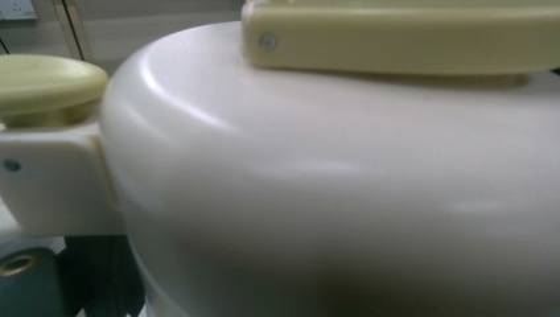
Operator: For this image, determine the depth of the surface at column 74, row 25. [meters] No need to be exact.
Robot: around 1.05m
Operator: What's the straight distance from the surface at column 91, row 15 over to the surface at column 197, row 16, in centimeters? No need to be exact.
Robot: around 42cm
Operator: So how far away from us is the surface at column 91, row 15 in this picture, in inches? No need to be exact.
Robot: around 42in
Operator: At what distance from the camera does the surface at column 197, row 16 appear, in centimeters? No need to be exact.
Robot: around 130cm
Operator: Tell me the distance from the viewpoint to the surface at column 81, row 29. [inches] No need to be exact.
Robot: around 42in
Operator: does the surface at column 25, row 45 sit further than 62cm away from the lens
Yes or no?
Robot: yes
